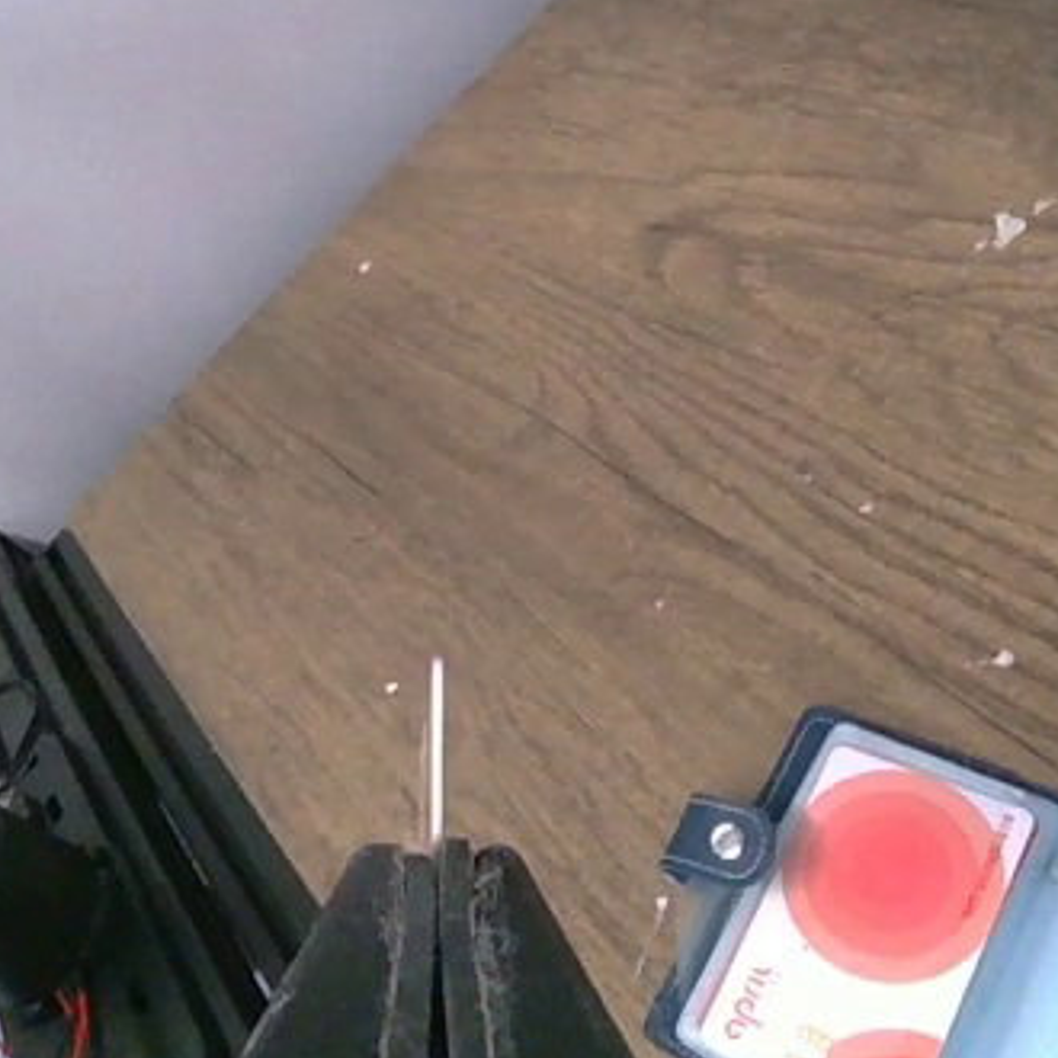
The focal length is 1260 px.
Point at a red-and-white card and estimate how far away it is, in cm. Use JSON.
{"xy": [831, 1001], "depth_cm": 30.3}
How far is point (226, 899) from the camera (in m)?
0.45
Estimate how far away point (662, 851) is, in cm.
36.5
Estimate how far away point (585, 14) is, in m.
0.67
